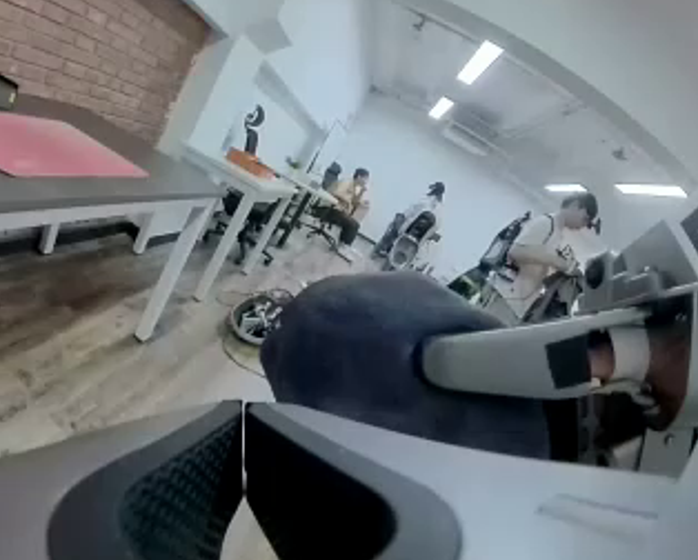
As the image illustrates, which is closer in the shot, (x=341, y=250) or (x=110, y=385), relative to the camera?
(x=110, y=385)

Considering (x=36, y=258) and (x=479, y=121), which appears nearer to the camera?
(x=36, y=258)

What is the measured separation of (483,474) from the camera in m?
0.071

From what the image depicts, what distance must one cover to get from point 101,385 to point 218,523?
122.8 centimetres

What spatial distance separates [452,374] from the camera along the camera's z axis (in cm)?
16.7

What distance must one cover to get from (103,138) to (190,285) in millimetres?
1159

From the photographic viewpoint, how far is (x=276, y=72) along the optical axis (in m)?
2.236

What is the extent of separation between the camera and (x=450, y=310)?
18.7cm

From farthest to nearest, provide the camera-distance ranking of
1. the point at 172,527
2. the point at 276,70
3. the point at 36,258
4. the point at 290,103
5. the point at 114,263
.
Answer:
the point at 290,103 → the point at 276,70 → the point at 114,263 → the point at 36,258 → the point at 172,527

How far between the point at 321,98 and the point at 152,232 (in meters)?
2.742

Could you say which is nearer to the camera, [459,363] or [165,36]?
[459,363]

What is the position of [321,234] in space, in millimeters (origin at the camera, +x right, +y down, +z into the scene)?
(-379, -644, 4768)

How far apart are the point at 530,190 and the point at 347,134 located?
337.0 cm

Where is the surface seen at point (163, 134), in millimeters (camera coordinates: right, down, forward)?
(-1062, -872, 1658)

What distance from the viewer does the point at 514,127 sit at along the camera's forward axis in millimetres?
5264

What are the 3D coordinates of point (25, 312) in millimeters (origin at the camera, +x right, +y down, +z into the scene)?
(-1207, 162, 900)

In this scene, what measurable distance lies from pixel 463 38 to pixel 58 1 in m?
3.900

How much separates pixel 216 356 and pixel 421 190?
5155 mm

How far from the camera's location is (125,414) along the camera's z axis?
941 millimetres

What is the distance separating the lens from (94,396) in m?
0.899

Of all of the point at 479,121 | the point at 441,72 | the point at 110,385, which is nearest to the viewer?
the point at 110,385

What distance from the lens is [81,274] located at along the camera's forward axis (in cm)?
127.4

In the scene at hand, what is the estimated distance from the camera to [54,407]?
75.9 centimetres
